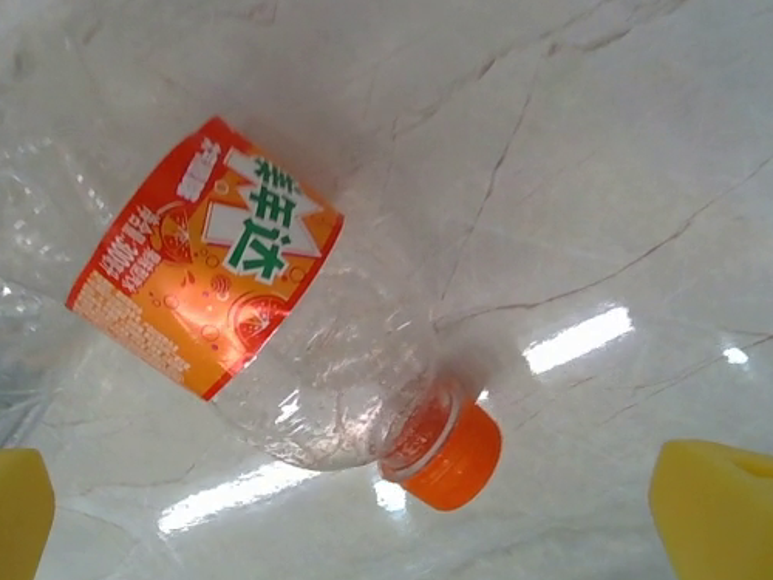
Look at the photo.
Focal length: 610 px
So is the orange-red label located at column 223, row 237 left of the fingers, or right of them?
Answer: left
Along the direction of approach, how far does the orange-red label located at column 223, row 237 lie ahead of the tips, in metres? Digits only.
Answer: 0.051
